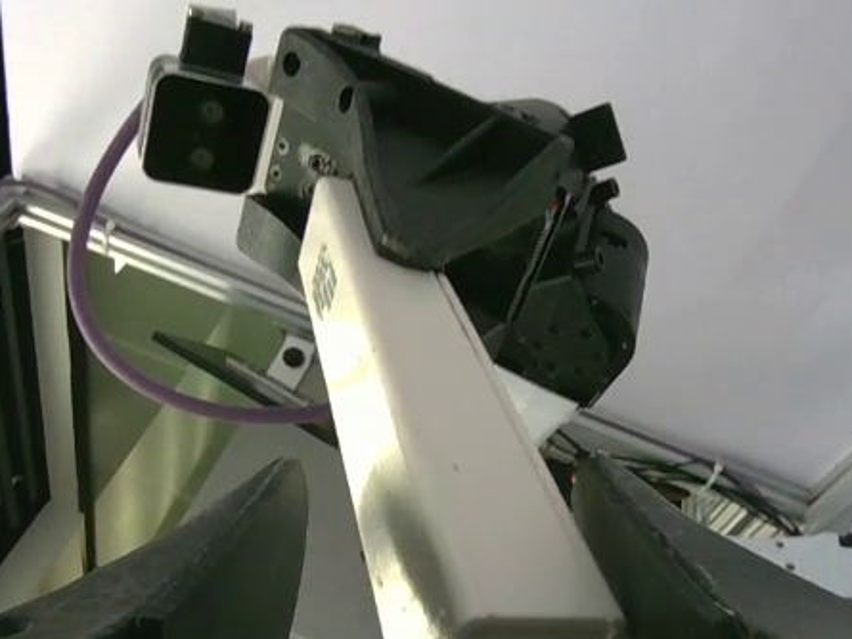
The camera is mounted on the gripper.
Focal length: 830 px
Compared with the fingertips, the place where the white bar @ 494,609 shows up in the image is lower.
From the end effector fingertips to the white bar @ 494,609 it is 1.9 inches.
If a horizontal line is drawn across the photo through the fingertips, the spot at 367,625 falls below it.
